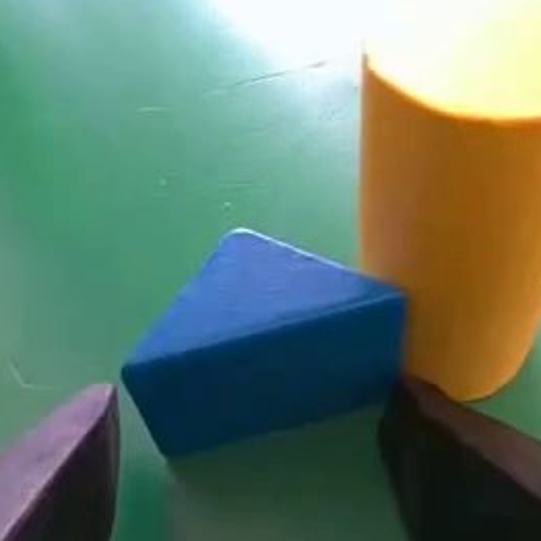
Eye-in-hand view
(1) To list the upright yellow cylinder at pixel (496, 168) ahead of the blue wedge block at pixel (259, 343) when naming things across the image from one edge to the other, which edge, left or right, do you begin at?
Solution: right
(2) Which way, right or left in the camera's view, would the blue wedge block at pixel (259, 343) move if kicked on the side turned away from the upright yellow cylinder at pixel (496, 168)?
Solution: right
